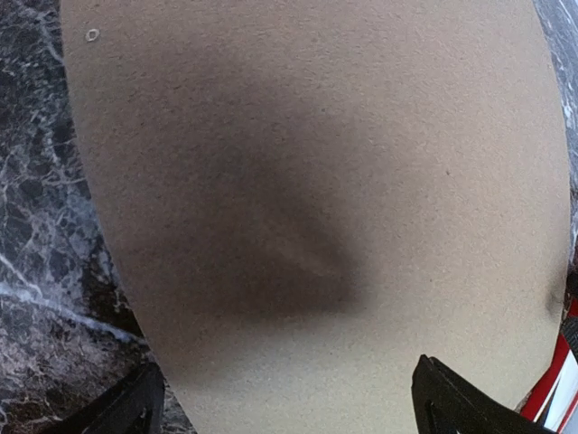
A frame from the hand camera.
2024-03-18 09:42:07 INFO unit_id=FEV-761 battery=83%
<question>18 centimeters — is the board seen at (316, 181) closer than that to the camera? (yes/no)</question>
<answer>yes</answer>
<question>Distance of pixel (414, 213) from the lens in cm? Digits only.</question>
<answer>12.3</answer>
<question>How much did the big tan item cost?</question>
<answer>The photo doesn't show what it cost, so I can't tell.</answer>
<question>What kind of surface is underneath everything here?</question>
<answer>It's a dark, marble-patterned surface with pale veins.</answer>
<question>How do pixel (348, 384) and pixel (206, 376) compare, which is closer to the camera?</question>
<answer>pixel (206, 376)</answer>
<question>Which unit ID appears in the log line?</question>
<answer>FEV-761</answer>
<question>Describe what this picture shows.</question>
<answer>A close view of a large, plain tan-brown piece with curved edges on a dark marbled surface, with two dark gripper tips at the bottom and something red, white and black at the lower right.</answer>
